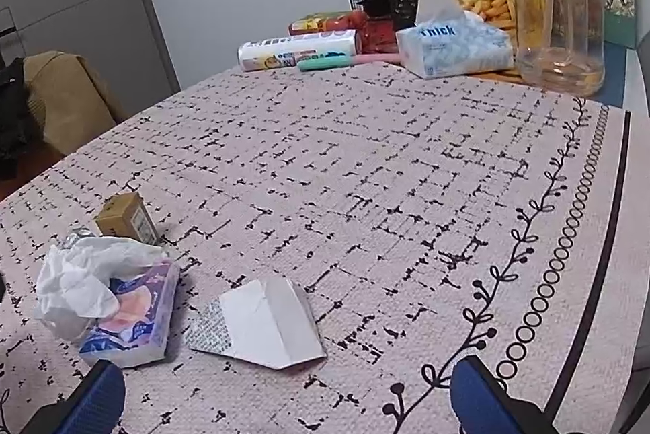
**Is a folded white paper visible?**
yes

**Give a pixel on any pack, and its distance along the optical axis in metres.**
x=136, y=319, 0.221 m

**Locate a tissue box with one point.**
x=454, y=47

